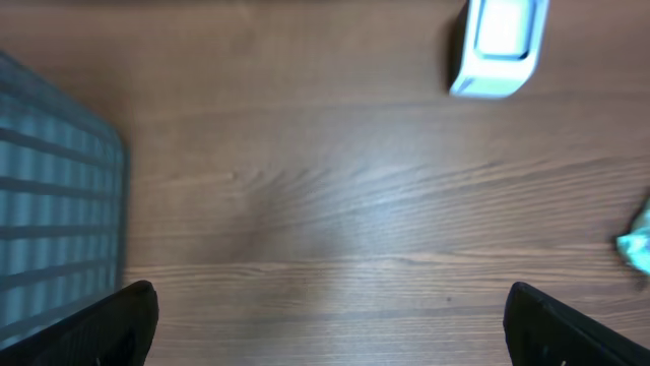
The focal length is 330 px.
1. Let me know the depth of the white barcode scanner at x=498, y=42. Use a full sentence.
Looking through the camera, the white barcode scanner at x=498, y=42 is about 15.9 in away.
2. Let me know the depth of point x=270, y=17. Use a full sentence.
Looking through the camera, point x=270, y=17 is about 19.0 in away.
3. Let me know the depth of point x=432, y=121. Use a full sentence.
Looking through the camera, point x=432, y=121 is about 18.3 in away.
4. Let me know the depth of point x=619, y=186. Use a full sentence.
Looking through the camera, point x=619, y=186 is about 17.9 in away.
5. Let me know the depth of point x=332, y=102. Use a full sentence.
Looking through the camera, point x=332, y=102 is about 18.4 in away.
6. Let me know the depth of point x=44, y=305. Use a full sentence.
Looking through the camera, point x=44, y=305 is about 10.9 in away.
